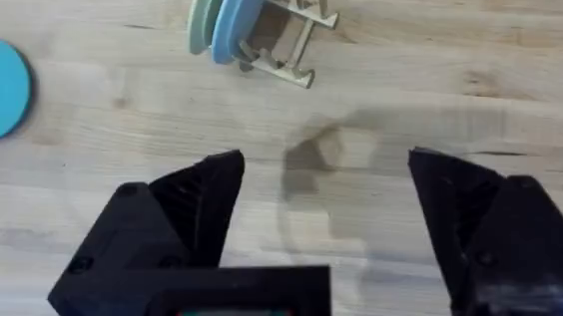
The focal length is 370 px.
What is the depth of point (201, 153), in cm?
38.8
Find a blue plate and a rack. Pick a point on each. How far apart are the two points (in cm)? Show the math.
Blue plate: pixel (10, 87), depth ≈ 38.8 cm
Rack: pixel (303, 43), depth ≈ 38.3 cm
Offset across the image ≈ 31.6 cm
Depth offset = 38.8 - 38.3 = 0.5 cm
Total distance = √(offset across the image² + depth offset²) = √(31.6² + 0.5²) = 31.6 cm
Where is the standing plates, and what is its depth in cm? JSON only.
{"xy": [230, 6], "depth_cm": 27.8}
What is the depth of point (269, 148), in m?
0.387
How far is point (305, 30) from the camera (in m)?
0.381
